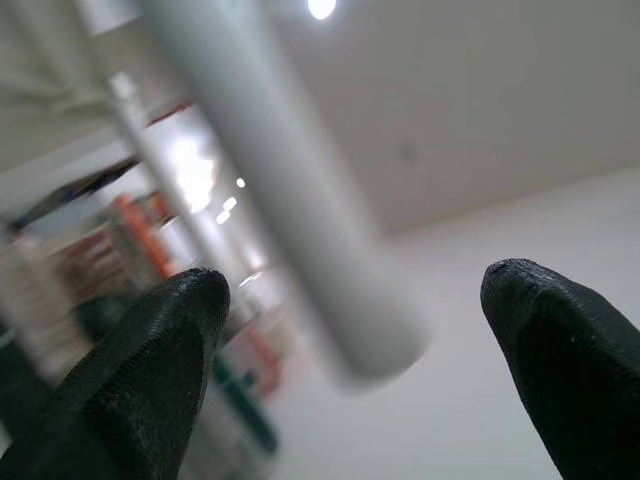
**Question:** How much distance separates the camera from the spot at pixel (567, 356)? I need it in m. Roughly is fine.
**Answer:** 0.07 metres.

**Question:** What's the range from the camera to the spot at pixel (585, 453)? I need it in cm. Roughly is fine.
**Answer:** I'd say 7 centimetres.

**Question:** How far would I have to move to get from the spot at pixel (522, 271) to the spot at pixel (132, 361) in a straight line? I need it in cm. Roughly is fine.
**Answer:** 7 centimetres

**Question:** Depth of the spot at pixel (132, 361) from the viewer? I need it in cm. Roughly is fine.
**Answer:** 6 centimetres.

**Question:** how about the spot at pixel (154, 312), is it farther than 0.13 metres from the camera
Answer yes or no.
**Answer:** no

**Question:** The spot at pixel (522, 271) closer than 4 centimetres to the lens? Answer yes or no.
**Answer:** no

